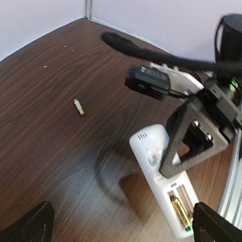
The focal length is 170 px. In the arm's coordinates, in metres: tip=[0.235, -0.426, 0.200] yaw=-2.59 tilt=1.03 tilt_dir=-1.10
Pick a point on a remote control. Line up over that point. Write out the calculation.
Remote control: pixel (153, 152)
Where the gripper would land: (106, 223)
Error right in the picture ~ 0.040 m
Error up in the picture ~ 0.069 m
Picture right, in the arm's axes = (cos(yaw), sin(yaw)) = (cos(-2.59), sin(-2.59)) = (-0.852, -0.524)
Picture up, in the arm's axes = (-sin(yaw), cos(yaw)) = (0.524, -0.852)
Move = error right * picture right + error up * picture up = 0.040 * (-0.852, -0.524) + 0.069 * (0.524, -0.852) = (0.002, -0.080) m
Target = tip + move = (0.235, -0.426) + (0.002, -0.080) = (0.237, -0.506) m
Length of the move = sqrt(0.002**2 + (-0.080)**2) = 0.080 m
Already lined up (within 0.02 m)? 0.080 >= 0.02, so no
